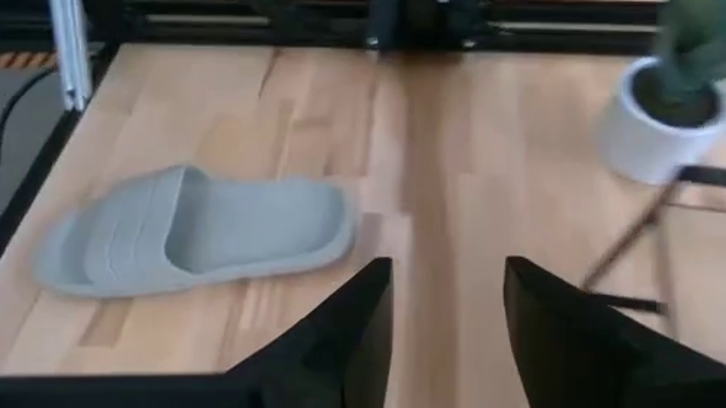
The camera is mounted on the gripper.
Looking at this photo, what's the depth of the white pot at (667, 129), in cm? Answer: roughly 36.7 centimetres
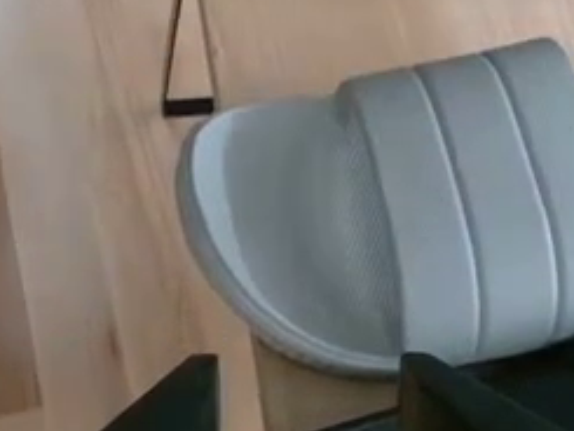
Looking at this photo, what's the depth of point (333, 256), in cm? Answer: roughly 24.5 centimetres
